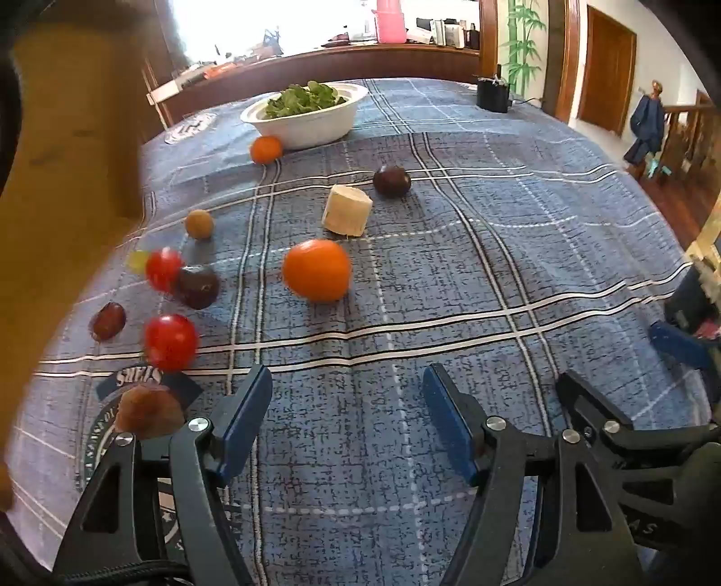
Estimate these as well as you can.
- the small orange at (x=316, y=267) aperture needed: 0.03 m
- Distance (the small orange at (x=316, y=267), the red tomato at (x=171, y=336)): 0.08 m
